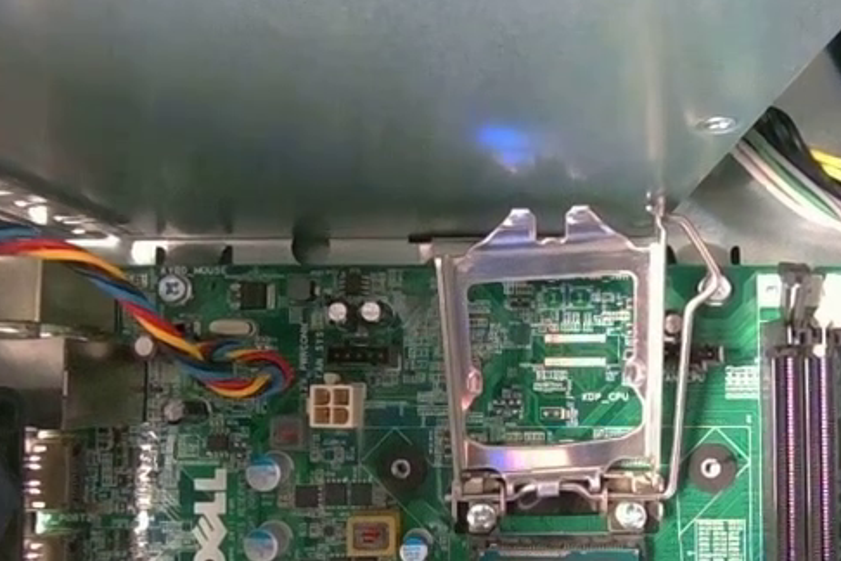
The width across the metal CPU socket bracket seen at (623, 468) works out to 2 inches.
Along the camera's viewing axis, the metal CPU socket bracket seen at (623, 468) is 6 inches out.
